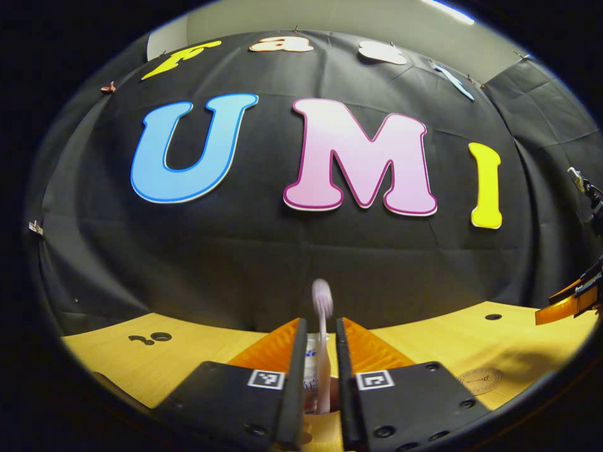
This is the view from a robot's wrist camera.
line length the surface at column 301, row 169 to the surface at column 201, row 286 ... 36cm
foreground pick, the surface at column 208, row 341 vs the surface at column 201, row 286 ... The surface at column 208, row 341
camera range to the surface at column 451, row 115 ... 43cm
